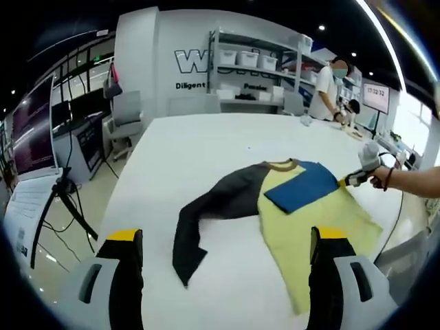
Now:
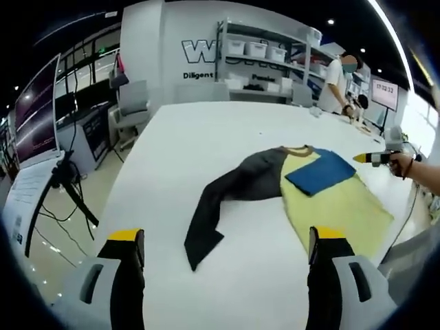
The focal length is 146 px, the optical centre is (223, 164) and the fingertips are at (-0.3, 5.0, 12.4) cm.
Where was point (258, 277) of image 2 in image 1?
[238, 291]
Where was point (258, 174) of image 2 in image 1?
[235, 193]
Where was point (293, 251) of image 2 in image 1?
[269, 269]
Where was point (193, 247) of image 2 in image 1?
[180, 263]
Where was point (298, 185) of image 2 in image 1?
[276, 203]
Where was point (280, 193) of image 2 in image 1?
[257, 211]
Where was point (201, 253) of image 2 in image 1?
[188, 268]
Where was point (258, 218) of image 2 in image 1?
[235, 236]
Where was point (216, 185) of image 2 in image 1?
[192, 206]
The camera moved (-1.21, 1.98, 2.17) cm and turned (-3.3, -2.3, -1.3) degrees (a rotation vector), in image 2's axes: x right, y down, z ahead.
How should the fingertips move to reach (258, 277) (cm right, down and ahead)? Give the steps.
Match in image 1: (238, 291)
Lens distortion: too large to triangulate
Estimated depth ≈ 16.3 cm
Right of the camera ≈ 5.2 cm
Down from the camera ≈ 16.5 cm
From the fingertips = (right, down, depth) − fingertips = (5.2, 16.5, 16.3) − (-0.3, 5.0, 12.4) = (5.5, 11.5, 3.9) cm
Between the fingers? no
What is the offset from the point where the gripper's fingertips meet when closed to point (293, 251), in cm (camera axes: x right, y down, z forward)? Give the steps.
Match in image 1: (269, 269)
Lens distortion: too large to triangulate
Estimated depth ≈ 19.3 cm
Right of the camera ≈ 11.7 cm
Down from the camera ≈ 14.5 cm
From the fingertips = (right, down, depth) − fingertips = (11.7, 14.5, 19.3) − (-0.3, 5.0, 12.4) = (12.0, 9.5, 6.9) cm
Between the fingers? no
